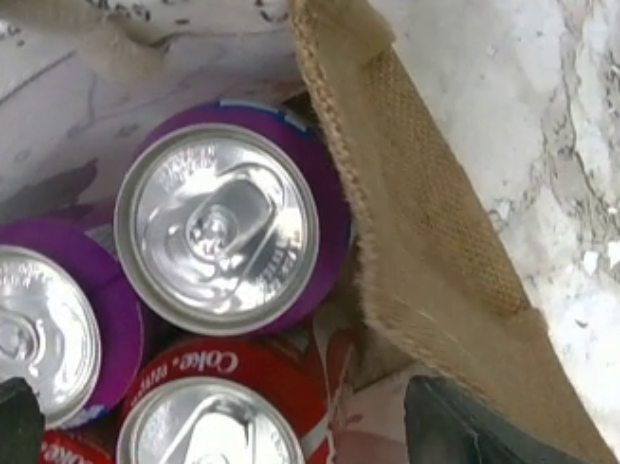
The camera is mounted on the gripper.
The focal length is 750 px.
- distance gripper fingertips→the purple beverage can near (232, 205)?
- ~5.8 cm
